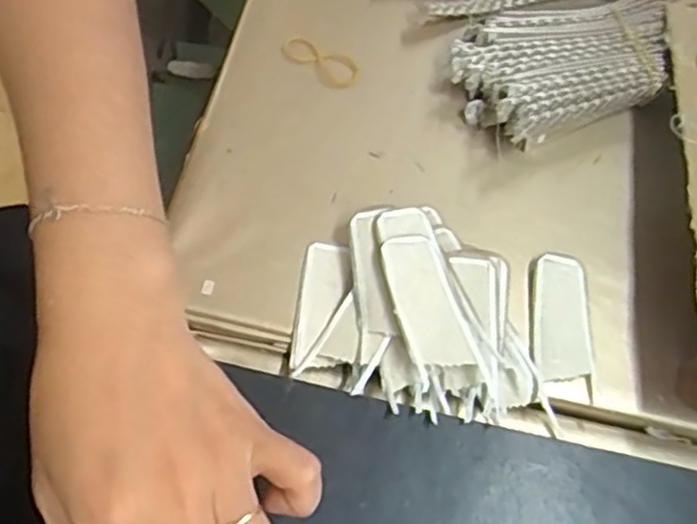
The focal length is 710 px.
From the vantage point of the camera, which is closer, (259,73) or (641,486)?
(641,486)

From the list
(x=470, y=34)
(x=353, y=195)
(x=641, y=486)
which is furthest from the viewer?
(x=470, y=34)

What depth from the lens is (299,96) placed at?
42.1cm

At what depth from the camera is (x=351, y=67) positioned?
43.8 cm

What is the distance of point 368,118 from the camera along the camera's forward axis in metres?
0.420

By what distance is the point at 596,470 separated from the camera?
1.063ft

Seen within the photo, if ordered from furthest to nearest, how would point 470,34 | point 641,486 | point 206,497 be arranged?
point 470,34
point 641,486
point 206,497

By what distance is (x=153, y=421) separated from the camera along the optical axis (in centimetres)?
24.5

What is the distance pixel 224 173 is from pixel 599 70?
0.231 m

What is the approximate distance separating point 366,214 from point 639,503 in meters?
0.187

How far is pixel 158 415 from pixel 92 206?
84mm

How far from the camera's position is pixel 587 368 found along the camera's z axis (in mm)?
362

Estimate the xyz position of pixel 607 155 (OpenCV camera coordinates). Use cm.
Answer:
(15.8, -6.5, 43.0)

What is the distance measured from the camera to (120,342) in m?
0.256

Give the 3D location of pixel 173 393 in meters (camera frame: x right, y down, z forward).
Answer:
(-0.063, 0.048, 0.256)

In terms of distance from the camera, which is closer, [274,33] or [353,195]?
[353,195]

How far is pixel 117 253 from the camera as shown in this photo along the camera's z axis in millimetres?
268

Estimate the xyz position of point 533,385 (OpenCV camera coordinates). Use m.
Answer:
(0.091, 0.061, 0.349)

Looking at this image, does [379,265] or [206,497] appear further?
[379,265]

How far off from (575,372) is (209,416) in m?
0.195

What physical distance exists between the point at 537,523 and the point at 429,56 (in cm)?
28.6

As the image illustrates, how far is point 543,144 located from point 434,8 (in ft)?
0.376

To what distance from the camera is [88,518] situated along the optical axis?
0.229 meters
